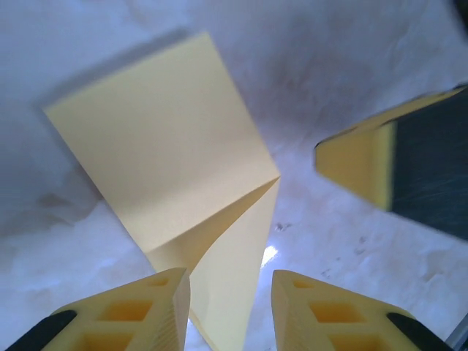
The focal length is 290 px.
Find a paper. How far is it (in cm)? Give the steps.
Pixel: (168, 146)
Opposite edges: (123, 67), (249, 313)
Span in pixels = √((249 - 123)² + (313 - 67)²) = 276 px
True span ≈ 17.2 cm
Depth = focal length × true span / span in pixels = 290 × 17.2 / 276 = 18.1 cm
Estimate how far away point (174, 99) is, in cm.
16.1
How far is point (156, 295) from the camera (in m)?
0.07
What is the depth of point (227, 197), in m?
0.18
